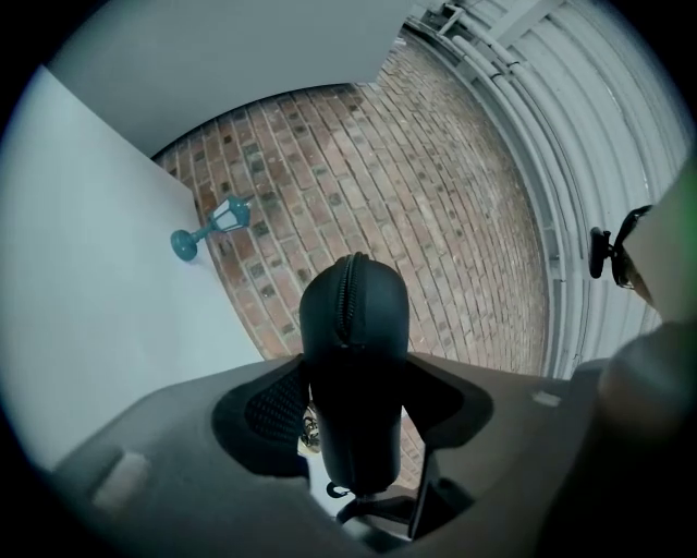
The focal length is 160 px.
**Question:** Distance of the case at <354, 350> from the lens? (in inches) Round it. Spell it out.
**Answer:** three inches

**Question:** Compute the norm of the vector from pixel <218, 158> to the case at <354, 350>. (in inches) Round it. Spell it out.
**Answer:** twenty-seven inches

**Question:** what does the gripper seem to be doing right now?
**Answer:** It seems to be holding a black zippered case between its fingers.

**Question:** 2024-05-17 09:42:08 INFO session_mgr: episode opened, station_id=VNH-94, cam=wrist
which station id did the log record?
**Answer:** VNH-94

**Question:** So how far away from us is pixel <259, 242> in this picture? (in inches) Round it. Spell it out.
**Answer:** seventeen inches

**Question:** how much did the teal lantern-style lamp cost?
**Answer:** can't tell from the photo

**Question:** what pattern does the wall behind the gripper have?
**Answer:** brick pattern

